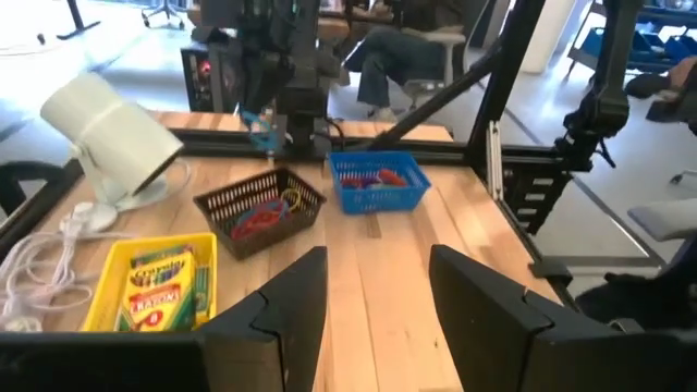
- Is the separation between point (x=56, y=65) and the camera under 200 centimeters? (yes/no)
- no
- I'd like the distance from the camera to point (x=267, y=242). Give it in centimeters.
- Approximately 49.3 centimeters.
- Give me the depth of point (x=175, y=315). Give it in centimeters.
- 35.3 centimeters from the camera.
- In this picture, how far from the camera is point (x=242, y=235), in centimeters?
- Its depth is about 49.5 centimeters.
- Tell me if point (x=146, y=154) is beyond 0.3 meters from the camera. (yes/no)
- yes
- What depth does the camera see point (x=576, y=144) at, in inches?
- 29.6 inches, roughly.
